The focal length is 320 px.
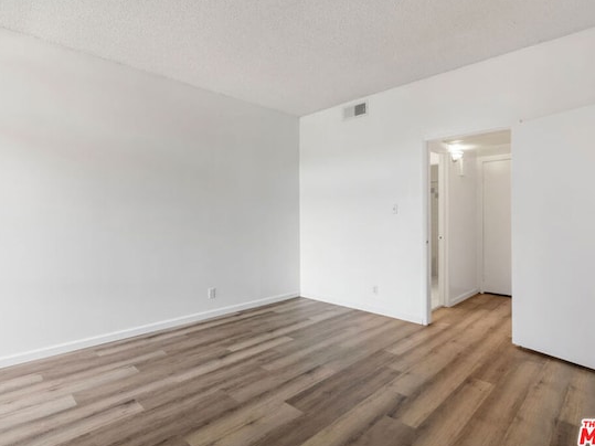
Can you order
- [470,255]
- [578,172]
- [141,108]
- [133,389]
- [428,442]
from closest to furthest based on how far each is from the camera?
[428,442] < [133,389] < [578,172] < [141,108] < [470,255]

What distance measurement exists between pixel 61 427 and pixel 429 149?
172 inches

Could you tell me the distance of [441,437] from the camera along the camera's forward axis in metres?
1.95

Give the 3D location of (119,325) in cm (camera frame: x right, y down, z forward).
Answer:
(-191, 109, 334)

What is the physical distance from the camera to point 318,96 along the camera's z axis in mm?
4403

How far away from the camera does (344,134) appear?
4714 mm

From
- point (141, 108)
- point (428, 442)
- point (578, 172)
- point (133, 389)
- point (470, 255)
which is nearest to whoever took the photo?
point (428, 442)

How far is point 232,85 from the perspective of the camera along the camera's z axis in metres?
3.95

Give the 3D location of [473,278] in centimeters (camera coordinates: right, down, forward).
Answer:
(288, 92, 551)

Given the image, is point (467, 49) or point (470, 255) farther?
point (470, 255)

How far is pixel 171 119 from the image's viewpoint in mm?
3728

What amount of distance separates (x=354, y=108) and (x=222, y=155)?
197 cm

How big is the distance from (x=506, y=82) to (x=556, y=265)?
183cm

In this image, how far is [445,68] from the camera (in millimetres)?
3643

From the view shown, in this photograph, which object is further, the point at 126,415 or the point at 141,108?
the point at 141,108

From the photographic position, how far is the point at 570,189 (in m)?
2.95

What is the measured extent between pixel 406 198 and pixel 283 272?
216cm

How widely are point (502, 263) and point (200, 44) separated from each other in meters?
5.43

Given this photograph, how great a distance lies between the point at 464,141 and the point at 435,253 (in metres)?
2.71

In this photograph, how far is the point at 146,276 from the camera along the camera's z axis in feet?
11.6

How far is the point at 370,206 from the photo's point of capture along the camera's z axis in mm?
4408

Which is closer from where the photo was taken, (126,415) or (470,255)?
(126,415)

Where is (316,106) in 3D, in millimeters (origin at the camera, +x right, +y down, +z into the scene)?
(268, -1743, 4814)
